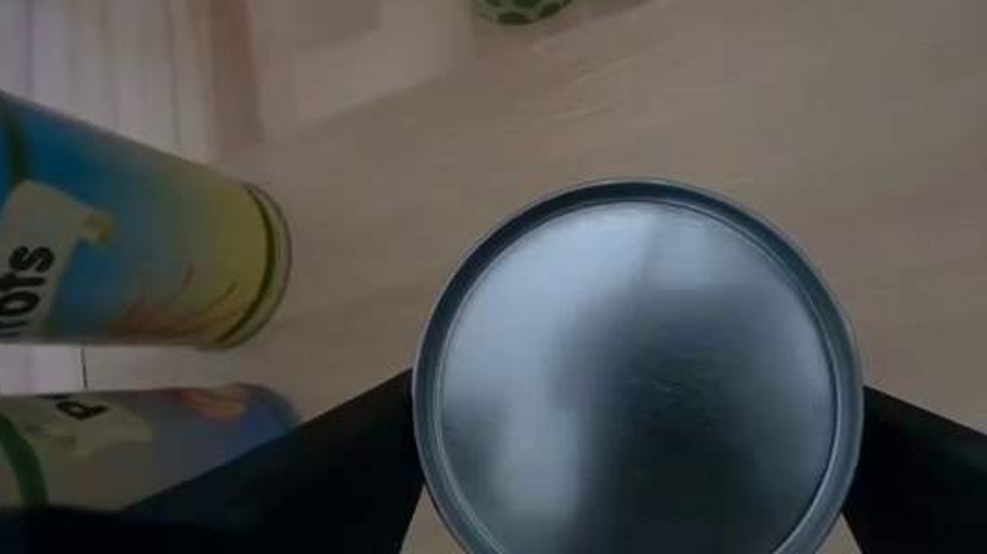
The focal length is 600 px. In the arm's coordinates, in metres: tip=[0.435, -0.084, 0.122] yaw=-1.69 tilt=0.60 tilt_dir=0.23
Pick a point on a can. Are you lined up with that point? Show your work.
Can: at (637, 398)
Spot straight below the gripper: (636, 405)
Error right in the image ~ 0.003 m
Error up in the image ~ 0.000 m
Image right, in the arm's axes = (cos(yaw), sin(yaw)) = (cos(-1.69), sin(-1.69)) = (-0.119, -0.993)
Image up, in the arm's axes = (-sin(yaw), cos(yaw)) = (0.993, -0.119)
Move = error right * image right + error up * image up = 0.003 * (-0.119, -0.993) + 0.000 * (0.993, -0.119) = (0.000, -0.003) m
Goal = tip + move = (0.435, -0.084) + (0.000, -0.003) = (0.435, -0.087) m
Distance to move = sqrt(0.000**2 + (-0.003)**2) = 0.003 m
Lined up (within 0.02 m)? 0.003 < 0.02, so yes
